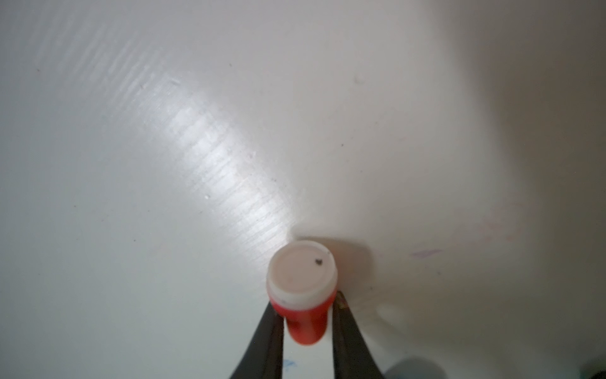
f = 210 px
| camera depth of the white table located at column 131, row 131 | 8.8 cm |
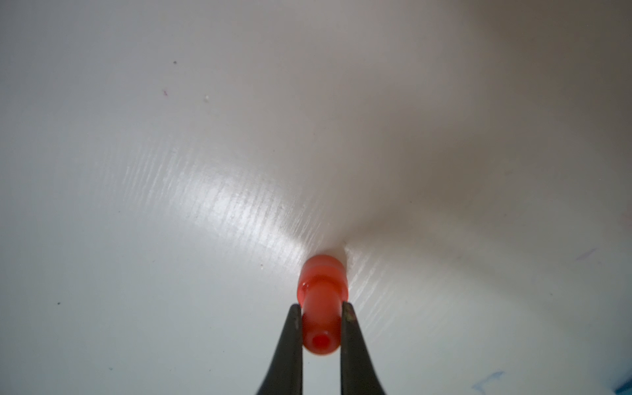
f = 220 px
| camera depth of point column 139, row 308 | 12.5 cm |
